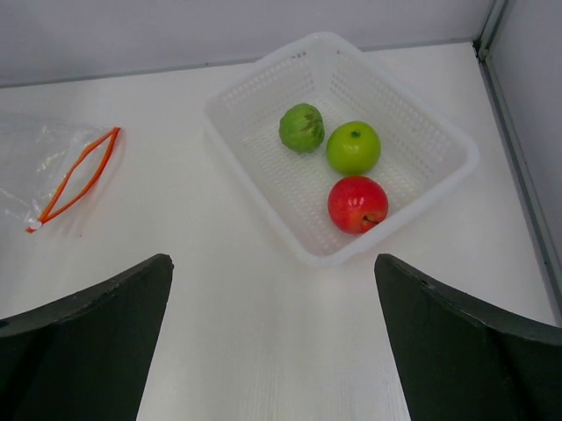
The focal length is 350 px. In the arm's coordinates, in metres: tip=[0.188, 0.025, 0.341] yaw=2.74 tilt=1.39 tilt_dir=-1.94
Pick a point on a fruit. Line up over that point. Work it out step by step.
Fruit: pixel (357, 202)
Spot straight below the gripper: (316, 356)
Error right in the picture ≈ 0.067 m
Error up in the picture ≈ 0.175 m
Picture right, in the arm's axes = (cos(yaw), sin(yaw)) = (cos(2.74), sin(2.74)) = (-0.920, 0.391)
Picture up, in the arm's axes = (-sin(yaw), cos(yaw)) = (-0.391, -0.920)
Move = error right · picture right + error up · picture up = 0.067 · (-0.920, 0.391) + 0.175 · (-0.391, -0.920) = (-0.130, -0.135) m
New position = tip + move = (0.188, 0.025) + (-0.130, -0.135) = (0.058, -0.110) m
Distance to move = √((-0.130)² + (-0.135)²) = 0.187 m
Lined up before the move (within 0.02 m)? 0.187 ≥ 0.02, so no
